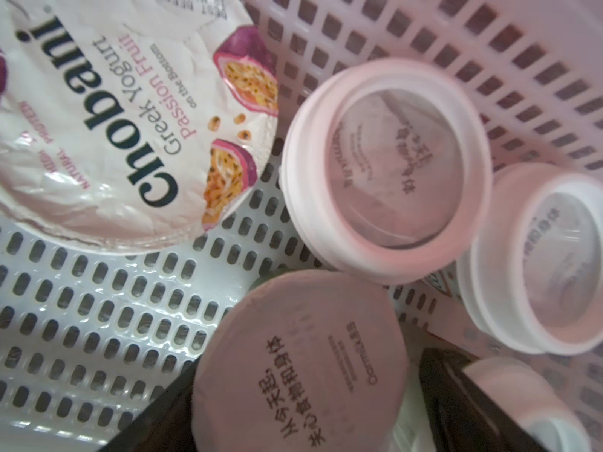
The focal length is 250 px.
Along the camera's viewing axis, the surface at (365, 124) is 3.2 inches out.
The distance between the lens and the surface at (253, 56) is 3.5 inches.
In this image, the depth of the surface at (465, 196) is roughly 3.1 inches.
From where the picture was taken, the surface at (126, 310) is about 5.5 inches away.
The surface at (76, 82) appears at a camera distance of 3.3 inches.
In the depth comparison of the surface at (421, 194) and the surface at (38, 299), the closer one is the surface at (421, 194).
